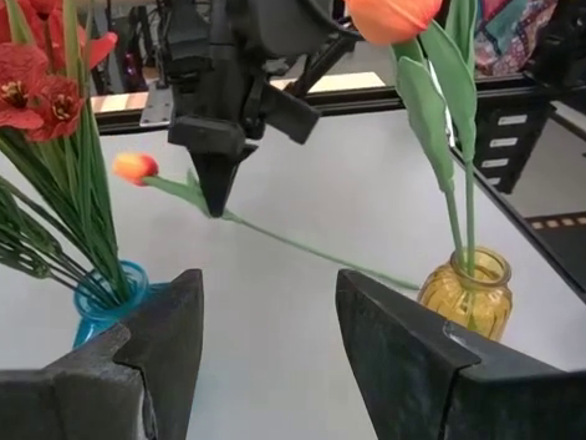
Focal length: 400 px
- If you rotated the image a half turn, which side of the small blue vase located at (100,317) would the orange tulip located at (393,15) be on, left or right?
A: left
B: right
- A
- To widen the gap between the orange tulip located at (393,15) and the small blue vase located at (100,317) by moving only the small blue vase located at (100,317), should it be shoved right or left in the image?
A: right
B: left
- B
